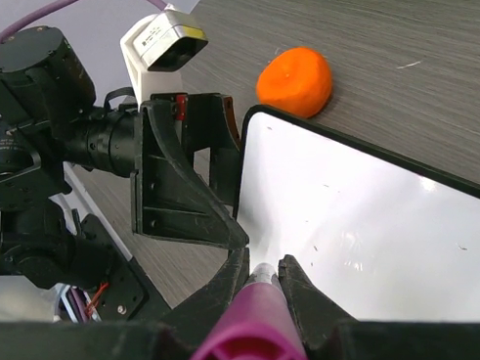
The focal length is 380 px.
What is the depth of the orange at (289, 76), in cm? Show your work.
Actual size ≈ 7.8 cm
Edges: (265, 68), (330, 91)
Size in pixels = √((330 - 265)² + (91 - 68)²) = 69 px
Distance = focal length · actual size / size in pixels = 380 · 7.8 / 69 = 43.0 cm
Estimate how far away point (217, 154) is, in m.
0.355
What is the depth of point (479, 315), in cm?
19.2
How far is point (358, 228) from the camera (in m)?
0.229
